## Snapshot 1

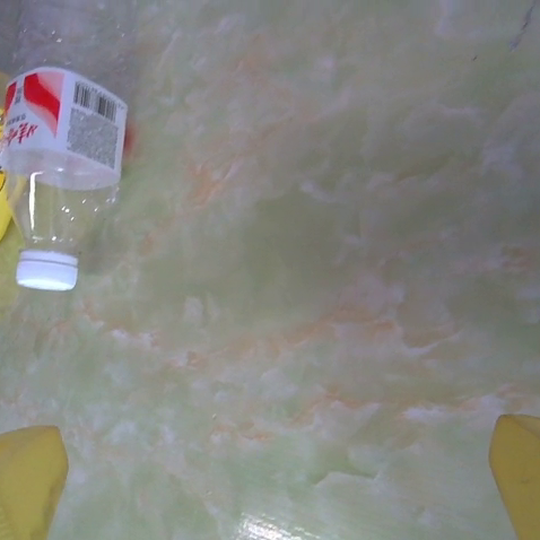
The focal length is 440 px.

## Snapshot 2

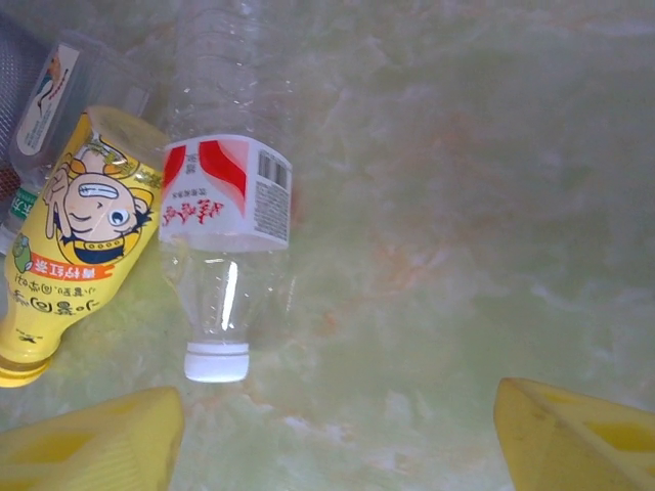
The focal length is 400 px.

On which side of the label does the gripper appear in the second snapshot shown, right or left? Right.
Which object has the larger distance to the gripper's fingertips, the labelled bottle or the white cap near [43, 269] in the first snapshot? The labelled bottle.
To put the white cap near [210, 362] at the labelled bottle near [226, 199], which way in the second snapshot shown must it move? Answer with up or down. Up.
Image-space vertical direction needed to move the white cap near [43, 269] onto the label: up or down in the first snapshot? Up.
